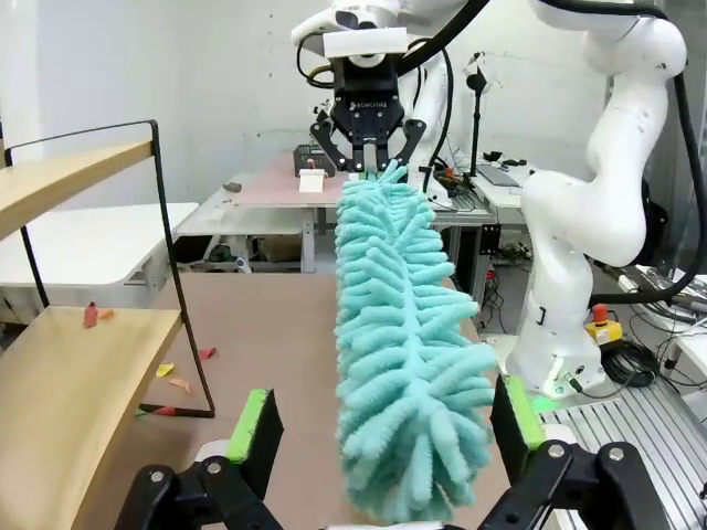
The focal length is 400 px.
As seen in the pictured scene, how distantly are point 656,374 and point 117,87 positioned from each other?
103.14 inches

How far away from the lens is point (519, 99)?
2.91m

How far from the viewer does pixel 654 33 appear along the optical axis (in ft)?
1.30

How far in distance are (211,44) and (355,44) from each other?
300.9 cm

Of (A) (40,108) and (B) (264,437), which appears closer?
(B) (264,437)

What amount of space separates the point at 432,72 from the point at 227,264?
173.3 cm

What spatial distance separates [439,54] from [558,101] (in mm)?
2179

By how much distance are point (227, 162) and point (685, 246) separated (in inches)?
142.72

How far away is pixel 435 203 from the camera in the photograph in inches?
66.86

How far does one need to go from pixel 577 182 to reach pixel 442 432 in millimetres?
596

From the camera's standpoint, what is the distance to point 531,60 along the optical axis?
2.76m

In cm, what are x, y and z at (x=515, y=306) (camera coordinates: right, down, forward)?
(104.2, 22.8, 244.5)

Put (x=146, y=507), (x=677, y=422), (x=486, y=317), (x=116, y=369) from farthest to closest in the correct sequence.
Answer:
(x=486, y=317), (x=677, y=422), (x=116, y=369), (x=146, y=507)

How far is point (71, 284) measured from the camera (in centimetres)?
77.6

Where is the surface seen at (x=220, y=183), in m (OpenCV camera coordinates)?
(-1.115, -0.728, 3.162)

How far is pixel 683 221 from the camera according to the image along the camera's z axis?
221.0cm

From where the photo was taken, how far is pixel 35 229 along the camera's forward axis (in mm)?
1101

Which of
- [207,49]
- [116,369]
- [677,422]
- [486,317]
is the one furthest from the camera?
[207,49]

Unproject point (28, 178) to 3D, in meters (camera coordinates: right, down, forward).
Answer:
(-0.230, -0.065, 0.209)

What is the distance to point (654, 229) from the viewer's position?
2.27m

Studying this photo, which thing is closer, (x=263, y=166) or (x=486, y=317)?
(x=486, y=317)

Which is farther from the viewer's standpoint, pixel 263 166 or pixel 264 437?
pixel 263 166

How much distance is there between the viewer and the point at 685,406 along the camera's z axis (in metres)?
0.60
